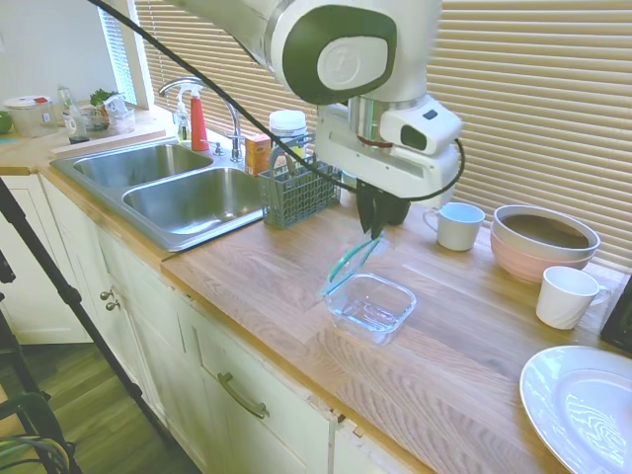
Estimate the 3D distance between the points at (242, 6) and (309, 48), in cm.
12.3
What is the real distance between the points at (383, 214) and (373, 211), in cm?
1.7
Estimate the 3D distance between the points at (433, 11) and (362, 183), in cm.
21.9
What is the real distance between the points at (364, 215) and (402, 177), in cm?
10.5
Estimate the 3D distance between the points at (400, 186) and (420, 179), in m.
0.03
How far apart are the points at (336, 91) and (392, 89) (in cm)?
7.8
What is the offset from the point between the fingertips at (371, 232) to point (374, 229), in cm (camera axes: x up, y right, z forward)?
0.4, 0.1, -2.5
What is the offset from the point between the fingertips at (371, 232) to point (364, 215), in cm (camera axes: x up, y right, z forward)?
2.4, -1.3, -2.5
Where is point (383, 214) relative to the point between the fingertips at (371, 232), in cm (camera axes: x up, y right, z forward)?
2.5, 1.2, -3.4
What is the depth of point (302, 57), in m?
0.33
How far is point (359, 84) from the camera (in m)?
0.36
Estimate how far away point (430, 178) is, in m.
0.44
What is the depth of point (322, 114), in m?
0.50
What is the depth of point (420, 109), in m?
0.42
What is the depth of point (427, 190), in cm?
44.9
